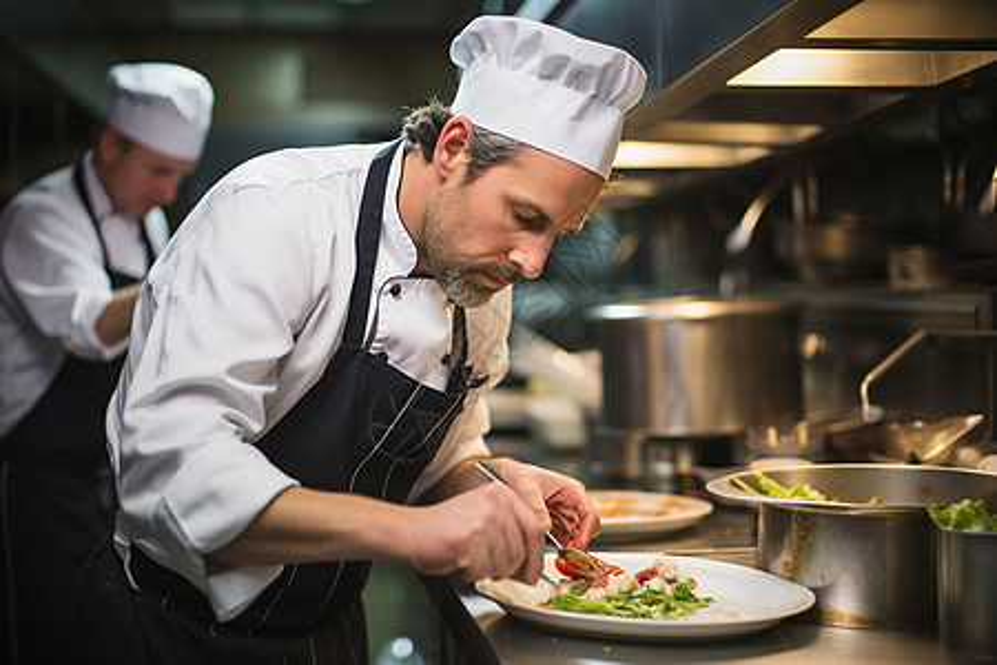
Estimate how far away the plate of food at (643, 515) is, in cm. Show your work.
Endpoints: (595, 508), (714, 508)
Physical size: about 22.3 cm
Apparent size = 714 - 595 = 119 px
Focal length: about 1040 px
Depth = focal length * physical size / apparent size = 1040 * 22.3 / 119 = 194.9 cm
